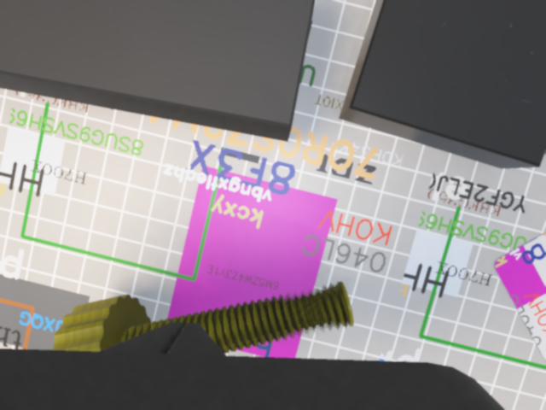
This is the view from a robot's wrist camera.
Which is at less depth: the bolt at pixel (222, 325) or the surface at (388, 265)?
The bolt at pixel (222, 325)

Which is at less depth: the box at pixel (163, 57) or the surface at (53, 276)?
The box at pixel (163, 57)

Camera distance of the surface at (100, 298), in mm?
136 mm

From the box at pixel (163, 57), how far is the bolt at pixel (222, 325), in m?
0.084 m

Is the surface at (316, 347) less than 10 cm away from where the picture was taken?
No

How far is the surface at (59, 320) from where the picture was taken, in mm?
137 mm

